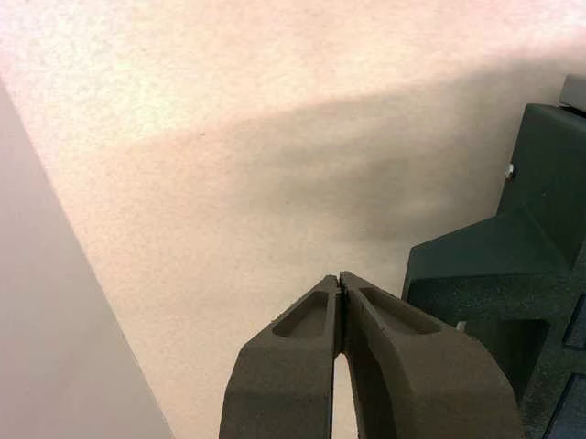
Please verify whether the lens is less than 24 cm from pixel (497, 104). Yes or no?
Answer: Yes
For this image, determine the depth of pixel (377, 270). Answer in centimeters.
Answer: Around 19.8 cm.
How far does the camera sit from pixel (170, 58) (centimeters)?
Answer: 17.9 cm from the camera.
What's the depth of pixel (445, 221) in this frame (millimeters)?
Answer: About 178 mm.
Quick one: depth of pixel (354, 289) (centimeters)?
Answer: Approximately 11.8 cm.
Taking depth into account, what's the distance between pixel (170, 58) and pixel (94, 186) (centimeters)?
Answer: About 8.5 cm apart.
